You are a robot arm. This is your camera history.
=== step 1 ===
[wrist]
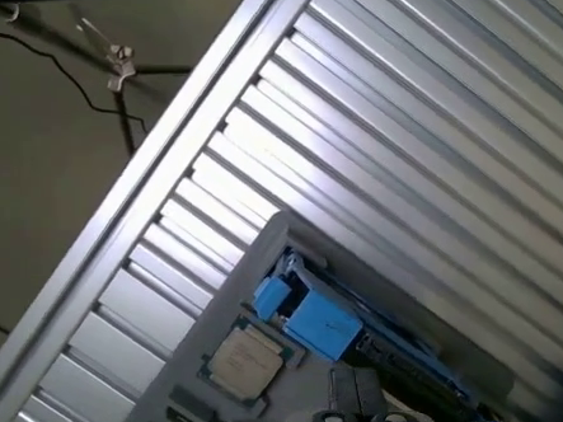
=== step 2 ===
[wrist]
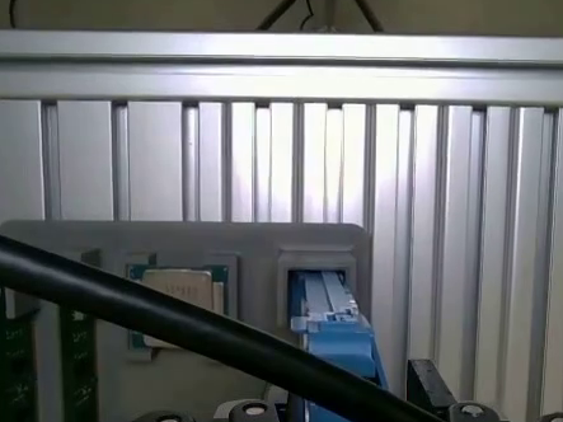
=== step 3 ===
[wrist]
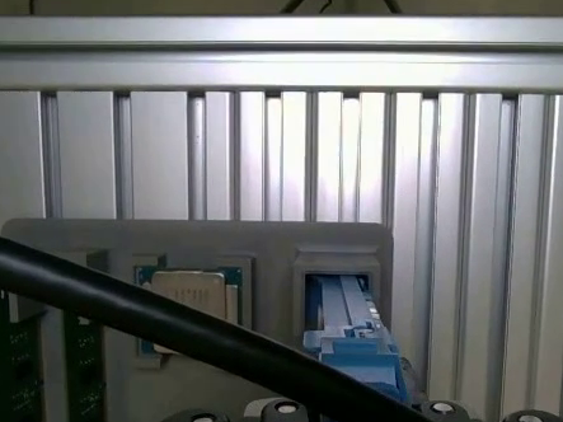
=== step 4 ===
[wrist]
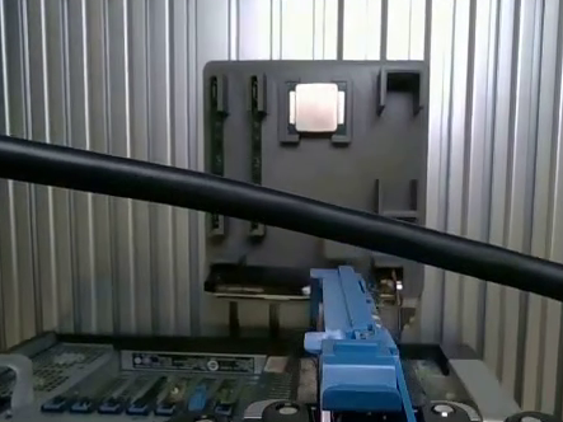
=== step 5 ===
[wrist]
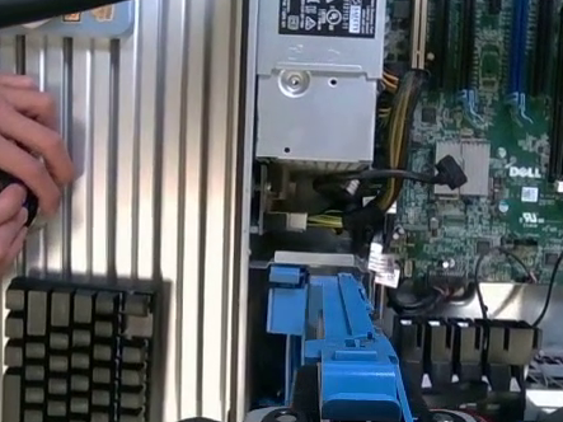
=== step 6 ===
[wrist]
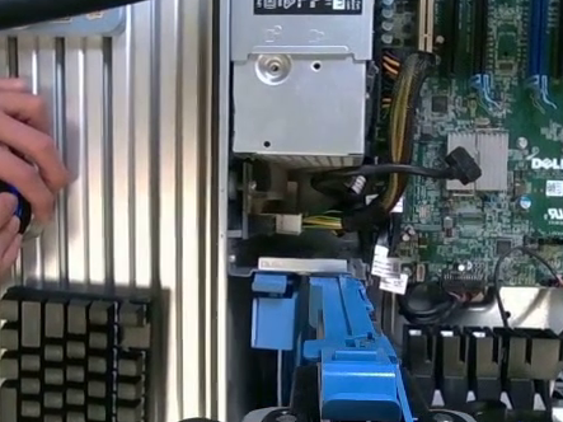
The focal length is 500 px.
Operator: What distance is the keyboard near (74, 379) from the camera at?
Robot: 39.6 cm
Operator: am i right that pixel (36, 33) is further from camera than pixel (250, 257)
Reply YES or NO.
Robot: YES
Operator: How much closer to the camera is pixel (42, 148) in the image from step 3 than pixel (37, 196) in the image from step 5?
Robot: 14.4 cm
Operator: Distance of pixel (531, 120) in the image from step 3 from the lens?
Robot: 25.0 cm
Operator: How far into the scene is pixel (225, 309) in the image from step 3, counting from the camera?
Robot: 24.6 cm
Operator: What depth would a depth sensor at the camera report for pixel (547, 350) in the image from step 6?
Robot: 29.4 cm
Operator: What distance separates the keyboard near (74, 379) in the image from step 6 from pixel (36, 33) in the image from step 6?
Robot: 28.2 cm
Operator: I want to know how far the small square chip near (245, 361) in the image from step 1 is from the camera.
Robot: 34.1 cm
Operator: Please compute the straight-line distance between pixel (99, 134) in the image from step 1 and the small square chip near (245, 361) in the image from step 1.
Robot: 101.3 cm
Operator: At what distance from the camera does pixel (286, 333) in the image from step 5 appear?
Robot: 28.1 cm
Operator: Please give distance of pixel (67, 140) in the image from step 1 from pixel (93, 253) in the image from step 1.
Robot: 95.8 cm
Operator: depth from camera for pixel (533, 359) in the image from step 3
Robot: 25.4 cm
